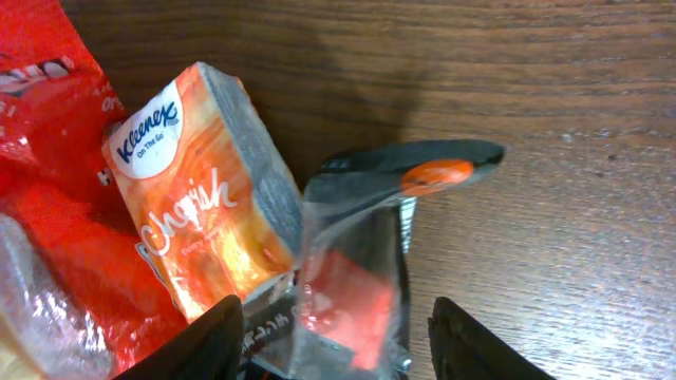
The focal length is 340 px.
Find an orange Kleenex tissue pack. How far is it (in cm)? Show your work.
Pixel: (203, 175)
Edge pixels: (154, 98), (259, 290)
Span in pixels = √((259 - 154)² + (290 - 98)²) = 219 px
Actual span ≈ 7.1 cm
Depth = focal length · actual span / span in pixels = 340 · 7.1 / 219 = 11.0 cm
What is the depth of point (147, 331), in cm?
11.0
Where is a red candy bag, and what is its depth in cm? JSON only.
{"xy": [59, 103], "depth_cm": 10.4}
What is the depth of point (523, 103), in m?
0.118
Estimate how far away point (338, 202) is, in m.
0.090
